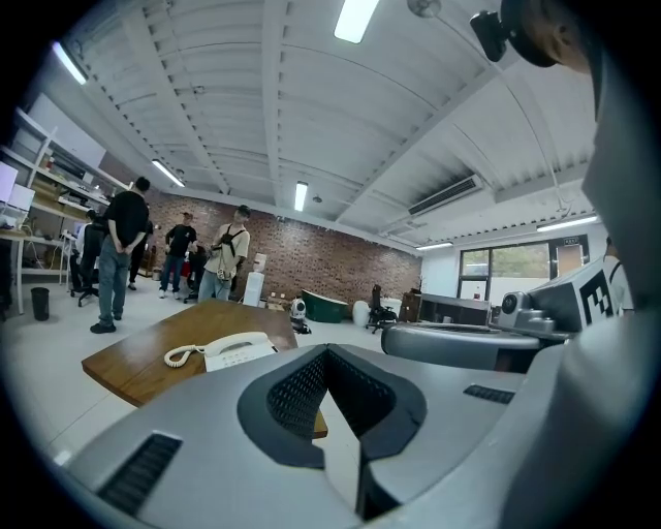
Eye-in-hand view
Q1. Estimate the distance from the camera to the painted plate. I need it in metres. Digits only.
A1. not visible

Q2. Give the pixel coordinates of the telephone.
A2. (237, 349)

